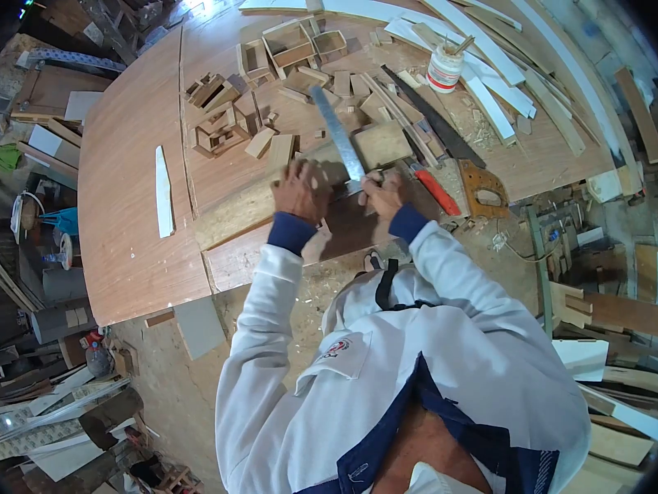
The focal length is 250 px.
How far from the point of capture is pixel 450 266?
1.149ft

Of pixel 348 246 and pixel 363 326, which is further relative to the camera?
pixel 348 246

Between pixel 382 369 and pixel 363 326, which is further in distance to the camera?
pixel 363 326

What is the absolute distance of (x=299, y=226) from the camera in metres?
0.413

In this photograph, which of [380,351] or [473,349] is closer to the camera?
[473,349]

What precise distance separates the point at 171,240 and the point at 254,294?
1.441 ft

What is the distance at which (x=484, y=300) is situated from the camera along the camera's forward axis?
316 millimetres

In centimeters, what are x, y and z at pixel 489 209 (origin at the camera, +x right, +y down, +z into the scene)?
(36.1, -8.7, 48.4)

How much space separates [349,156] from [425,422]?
43.3 cm

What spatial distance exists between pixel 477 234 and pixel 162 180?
4.750 ft

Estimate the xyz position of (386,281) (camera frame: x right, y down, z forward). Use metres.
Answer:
(0.105, 0.063, 0.454)

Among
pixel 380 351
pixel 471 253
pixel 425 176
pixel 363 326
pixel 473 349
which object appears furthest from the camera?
pixel 471 253

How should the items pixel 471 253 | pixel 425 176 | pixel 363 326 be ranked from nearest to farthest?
pixel 363 326
pixel 425 176
pixel 471 253

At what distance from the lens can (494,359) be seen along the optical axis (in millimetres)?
201

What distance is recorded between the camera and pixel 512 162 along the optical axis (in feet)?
1.591

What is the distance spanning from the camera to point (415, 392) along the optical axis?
0.186m

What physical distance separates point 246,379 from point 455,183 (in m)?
0.559

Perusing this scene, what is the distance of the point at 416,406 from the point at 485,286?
0.751 feet

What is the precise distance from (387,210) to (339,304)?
20.6cm

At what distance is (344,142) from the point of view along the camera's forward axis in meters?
0.460

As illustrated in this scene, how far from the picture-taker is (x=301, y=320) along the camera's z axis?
1.358m

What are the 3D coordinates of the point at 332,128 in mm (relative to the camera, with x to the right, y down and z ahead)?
(9, -236, 465)

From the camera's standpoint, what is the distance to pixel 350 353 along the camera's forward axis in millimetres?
292
